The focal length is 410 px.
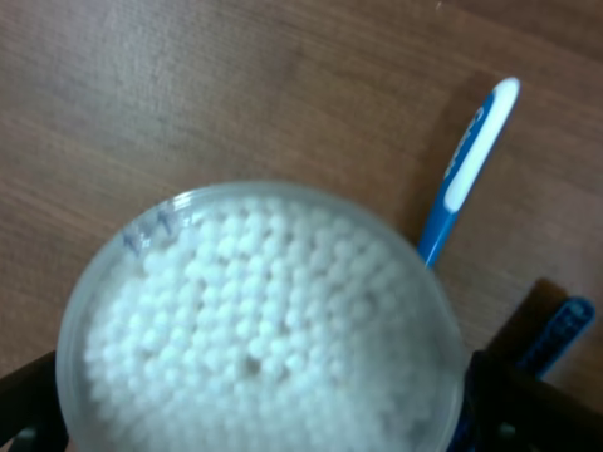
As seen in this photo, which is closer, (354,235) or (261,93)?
(354,235)

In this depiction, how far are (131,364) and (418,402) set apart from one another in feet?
0.200

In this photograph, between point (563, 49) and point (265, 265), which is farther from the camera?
point (563, 49)

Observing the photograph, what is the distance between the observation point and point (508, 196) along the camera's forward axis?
162mm

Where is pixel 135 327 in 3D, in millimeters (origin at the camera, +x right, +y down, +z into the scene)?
(-34, 21, 81)

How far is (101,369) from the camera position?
0.081 metres

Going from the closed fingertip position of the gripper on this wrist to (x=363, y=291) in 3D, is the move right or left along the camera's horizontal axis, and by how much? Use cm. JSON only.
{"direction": "right", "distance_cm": 2.0}

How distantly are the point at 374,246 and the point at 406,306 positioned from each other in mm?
15

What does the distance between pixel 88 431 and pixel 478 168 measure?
0.146m

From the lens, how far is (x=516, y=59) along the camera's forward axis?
0.508ft

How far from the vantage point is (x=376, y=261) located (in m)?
0.087

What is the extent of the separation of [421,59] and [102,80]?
121 millimetres

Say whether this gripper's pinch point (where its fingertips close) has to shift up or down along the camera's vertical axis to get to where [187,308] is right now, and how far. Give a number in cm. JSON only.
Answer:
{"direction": "up", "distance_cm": 1.7}

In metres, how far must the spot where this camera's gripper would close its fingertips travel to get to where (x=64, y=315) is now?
0.116

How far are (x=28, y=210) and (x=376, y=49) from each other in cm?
15.1

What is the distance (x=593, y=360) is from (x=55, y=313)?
224 millimetres

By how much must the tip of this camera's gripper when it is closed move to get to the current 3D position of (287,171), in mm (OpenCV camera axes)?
(1, -55, 64)

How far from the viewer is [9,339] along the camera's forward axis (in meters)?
0.166

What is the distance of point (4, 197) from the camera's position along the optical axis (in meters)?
0.157

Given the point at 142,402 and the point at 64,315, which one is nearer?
the point at 142,402

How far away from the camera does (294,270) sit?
3.34 inches

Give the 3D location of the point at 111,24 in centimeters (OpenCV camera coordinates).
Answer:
(-7.2, -7.6, 14.8)

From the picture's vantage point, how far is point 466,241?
0.165 m

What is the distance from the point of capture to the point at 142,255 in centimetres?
8.1

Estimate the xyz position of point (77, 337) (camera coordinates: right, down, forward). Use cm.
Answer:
(-4.7, 2.3, 8.2)
